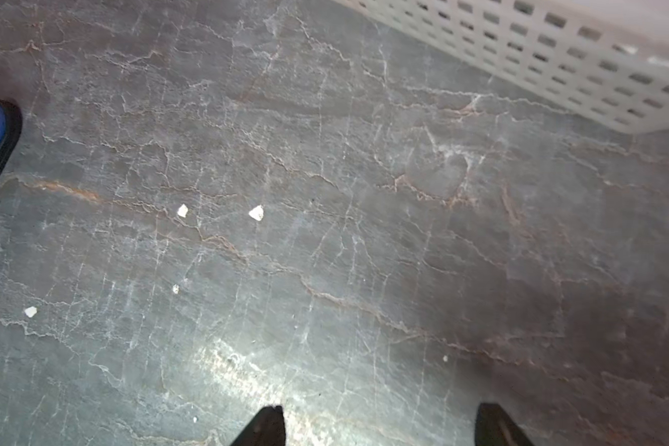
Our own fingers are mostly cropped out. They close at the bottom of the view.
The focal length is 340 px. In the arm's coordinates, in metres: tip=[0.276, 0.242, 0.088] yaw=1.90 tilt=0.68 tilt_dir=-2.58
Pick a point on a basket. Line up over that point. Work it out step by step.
Basket: pixel (567, 46)
Going straight down, the gripper lands at: (404, 375)
Gap right in the image: about 0.062 m
Gap up in the image: about 0.112 m
Image right, in the arm's axes = (cos(yaw), sin(yaw)) = (cos(1.90), sin(1.90)) = (-0.323, 0.946)
Image up, in the arm's axes = (-sin(yaw), cos(yaw)) = (-0.946, -0.323)
Move = gap right * image right + gap up * image up = 0.062 * (-0.323, 0.946) + 0.112 * (-0.946, -0.323) = (-0.126, 0.022) m
Goal = tip + move = (0.276, 0.242) + (-0.126, 0.022) = (0.150, 0.264) m
Length of the move = sqrt((-0.126)^2 + 0.022^2) = 0.128 m
Already lined up (within 0.02 m)? 0.128 >= 0.02, so no
